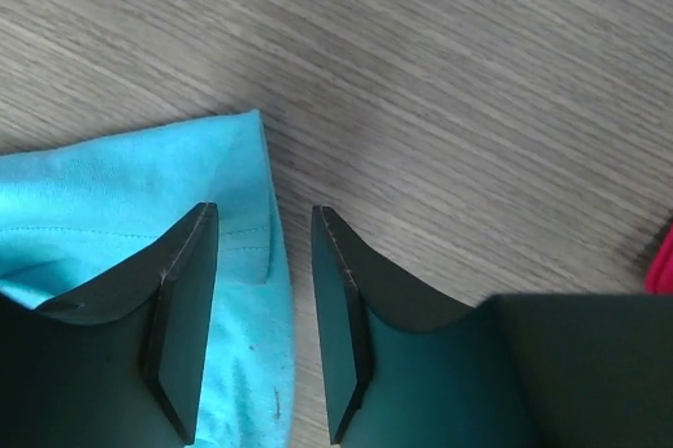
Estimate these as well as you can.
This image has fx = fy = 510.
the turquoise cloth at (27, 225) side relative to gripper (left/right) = left
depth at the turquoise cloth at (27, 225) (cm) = 15.6
